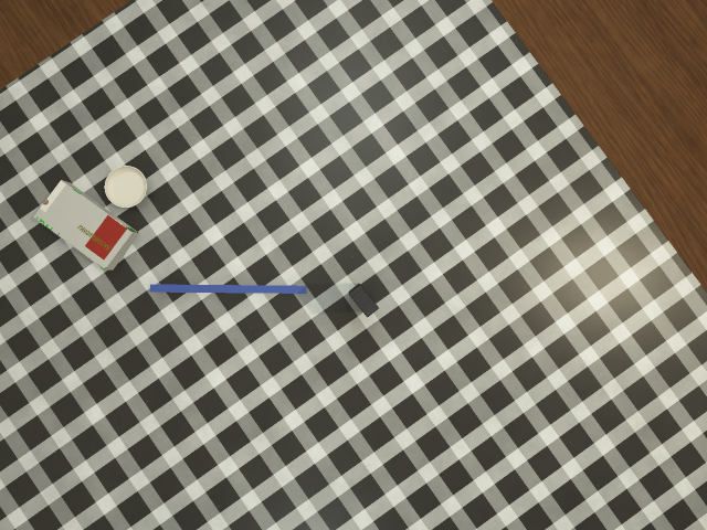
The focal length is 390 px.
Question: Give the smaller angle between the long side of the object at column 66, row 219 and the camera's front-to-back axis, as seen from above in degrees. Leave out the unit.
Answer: 54

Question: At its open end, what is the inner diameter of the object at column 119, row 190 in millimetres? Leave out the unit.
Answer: 51

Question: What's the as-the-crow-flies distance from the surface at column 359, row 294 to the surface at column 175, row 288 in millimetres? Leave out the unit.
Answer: 240

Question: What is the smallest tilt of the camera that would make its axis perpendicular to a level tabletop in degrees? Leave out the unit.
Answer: 2

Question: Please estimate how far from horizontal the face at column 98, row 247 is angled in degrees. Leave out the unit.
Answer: 0

